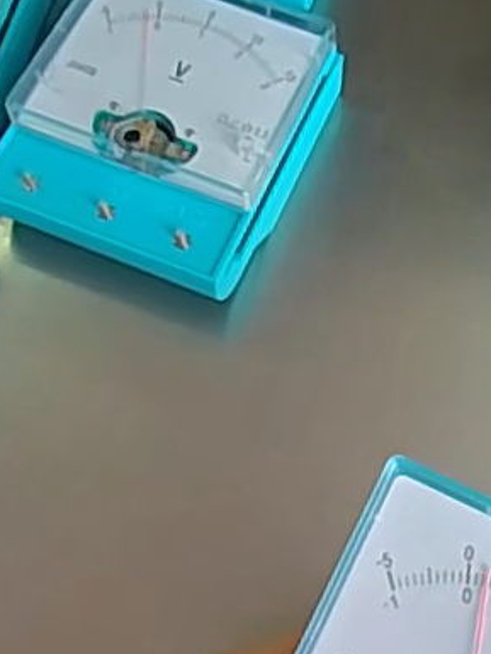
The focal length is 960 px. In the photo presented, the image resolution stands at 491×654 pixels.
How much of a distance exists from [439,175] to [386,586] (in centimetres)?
19.1

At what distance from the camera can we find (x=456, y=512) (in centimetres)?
24.2

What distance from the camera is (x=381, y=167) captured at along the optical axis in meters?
0.381

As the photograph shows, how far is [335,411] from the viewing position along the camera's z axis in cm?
36.5

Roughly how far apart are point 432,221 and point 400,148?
0.035 meters

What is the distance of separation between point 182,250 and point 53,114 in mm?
73

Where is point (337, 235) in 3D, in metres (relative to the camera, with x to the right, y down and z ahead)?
(0.037, -0.036, 0.376)

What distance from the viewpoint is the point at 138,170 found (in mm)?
356

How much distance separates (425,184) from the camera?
0.377 m

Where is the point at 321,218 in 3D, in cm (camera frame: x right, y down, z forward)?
(3.1, -4.3, 37.9)

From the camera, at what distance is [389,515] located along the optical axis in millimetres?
245

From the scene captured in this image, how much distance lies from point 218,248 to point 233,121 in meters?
0.051

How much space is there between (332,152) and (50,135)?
10.9 centimetres

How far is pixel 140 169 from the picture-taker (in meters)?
0.357

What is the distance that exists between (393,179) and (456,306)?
58 mm

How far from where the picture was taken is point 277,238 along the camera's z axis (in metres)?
0.380

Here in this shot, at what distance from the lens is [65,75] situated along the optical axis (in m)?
0.369

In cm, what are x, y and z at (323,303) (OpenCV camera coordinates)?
(3.1, -0.9, 37.3)
